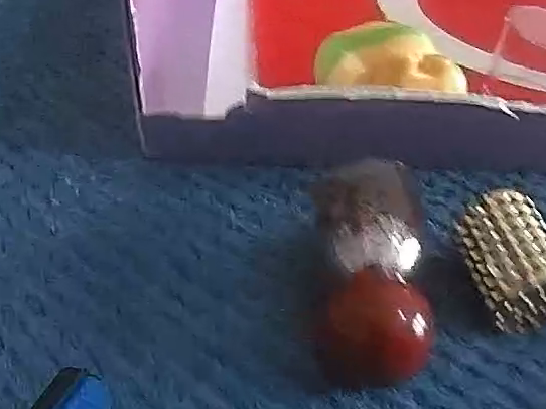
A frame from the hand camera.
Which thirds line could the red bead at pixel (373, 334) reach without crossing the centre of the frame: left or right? right
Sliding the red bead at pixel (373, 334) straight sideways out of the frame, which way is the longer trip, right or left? left
